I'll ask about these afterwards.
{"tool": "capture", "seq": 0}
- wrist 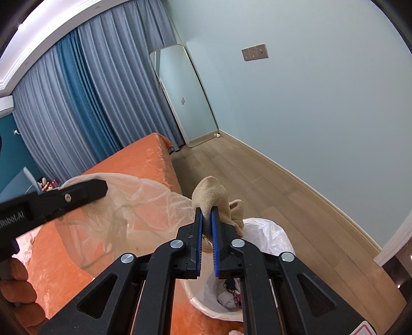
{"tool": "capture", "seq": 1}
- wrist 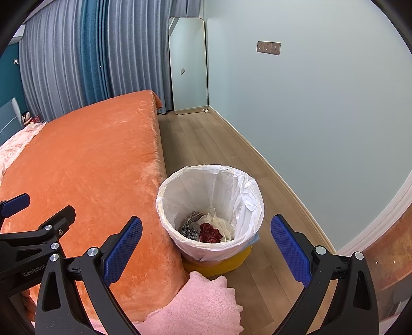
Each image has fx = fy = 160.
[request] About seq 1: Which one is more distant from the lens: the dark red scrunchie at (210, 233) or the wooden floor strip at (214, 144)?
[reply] The wooden floor strip
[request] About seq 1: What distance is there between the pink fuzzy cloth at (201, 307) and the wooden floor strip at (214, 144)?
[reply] ~1.384 meters
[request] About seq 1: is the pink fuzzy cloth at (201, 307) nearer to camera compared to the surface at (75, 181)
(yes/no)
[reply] Yes
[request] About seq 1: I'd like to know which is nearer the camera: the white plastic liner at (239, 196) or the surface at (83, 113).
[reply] The white plastic liner at (239, 196)
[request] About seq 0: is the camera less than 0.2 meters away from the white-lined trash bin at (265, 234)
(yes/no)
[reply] No
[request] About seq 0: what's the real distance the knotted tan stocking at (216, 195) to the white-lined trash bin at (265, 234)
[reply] ~0.288 meters
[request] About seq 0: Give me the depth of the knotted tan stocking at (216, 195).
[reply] ~0.119 meters
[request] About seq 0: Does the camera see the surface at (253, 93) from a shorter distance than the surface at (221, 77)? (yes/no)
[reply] Yes
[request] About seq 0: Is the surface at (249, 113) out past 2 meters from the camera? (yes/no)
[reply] No
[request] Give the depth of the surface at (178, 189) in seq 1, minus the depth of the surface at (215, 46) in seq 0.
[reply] -0.663 meters
